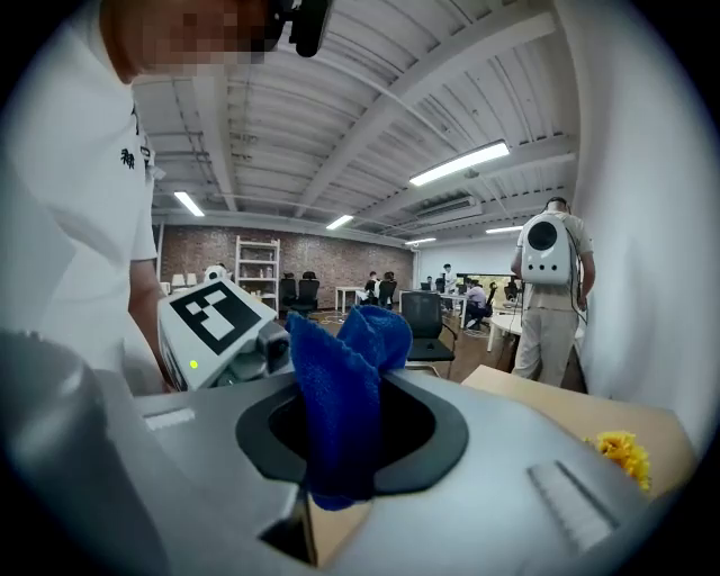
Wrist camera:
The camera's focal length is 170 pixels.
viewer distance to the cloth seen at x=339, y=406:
0.07 m.
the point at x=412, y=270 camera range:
5.12 m.
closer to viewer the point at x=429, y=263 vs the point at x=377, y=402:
The point at x=377, y=402.
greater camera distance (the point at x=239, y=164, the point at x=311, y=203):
The point at x=311, y=203.
